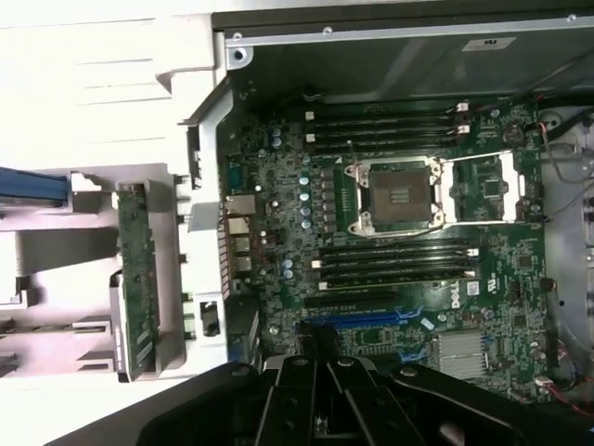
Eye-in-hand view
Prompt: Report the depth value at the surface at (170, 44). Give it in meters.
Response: 0.199 m.

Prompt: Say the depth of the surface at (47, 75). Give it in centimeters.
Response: 36.6 cm.

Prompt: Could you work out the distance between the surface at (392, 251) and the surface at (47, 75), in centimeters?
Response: 38.7 cm.

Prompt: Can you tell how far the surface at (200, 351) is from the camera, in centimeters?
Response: 20.3 cm.

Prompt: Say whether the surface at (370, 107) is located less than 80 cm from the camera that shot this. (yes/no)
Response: Yes.

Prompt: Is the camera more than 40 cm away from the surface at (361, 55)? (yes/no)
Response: No.

